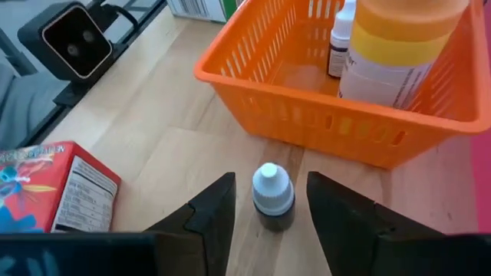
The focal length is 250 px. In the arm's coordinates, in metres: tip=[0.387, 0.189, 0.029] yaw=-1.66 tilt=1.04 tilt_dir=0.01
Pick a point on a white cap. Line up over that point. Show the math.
White cap: at (272, 201)
Going straight down, the gripper lands at: (271, 181)
Gap right in the picture ≈ 0.001 m
Gap up in the picture ≈ -0.013 m
Picture right, in the arm's axes = (cos(yaw), sin(yaw)) = (cos(-1.66), sin(-1.66)) = (-0.089, -0.996)
Picture up, in the arm's axes = (-sin(yaw), cos(yaw)) = (0.996, -0.089)
Move = gap right · picture right + gap up · picture up = 0.001 · (-0.089, -0.996) + (-0.013) · (0.996, -0.089) = (-0.013, 0.000) m
Goal = tip + move = (0.387, 0.189) + (-0.013, 0.000) = (0.374, 0.189) m
Length of the move = √((-0.013)² + 0.000²) = 0.013 m
Lined up before the move (within 0.02 m)? 0.013 < 0.02, so yes
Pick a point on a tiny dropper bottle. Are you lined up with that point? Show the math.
Tiny dropper bottle: at (339, 41)
Going straight down, the gripper lands at: (271, 181)
Gap right in the picture ≈ 0.049 m
Gap up in the picture ≈ 0.090 m
Picture right, in the arm's axes = (cos(yaw), sin(yaw)) = (cos(-1.66), sin(-1.66)) = (-0.089, -0.996)
Picture up, in the arm's axes = (-sin(yaw), cos(yaw)) = (0.996, -0.089)
Move = gap right · picture right + gap up · picture up = 0.049 · (-0.089, -0.996) + 0.090 · (0.996, -0.089) = (0.085, -0.057) m
Goal = tip + move = (0.387, 0.189) + (0.085, -0.057) = (0.472, 0.132) m
Length of the move = √(0.085² + (-0.057)²) = 0.102 m
Lined up (within 0.02 m)? 0.102 ≥ 0.02, so no
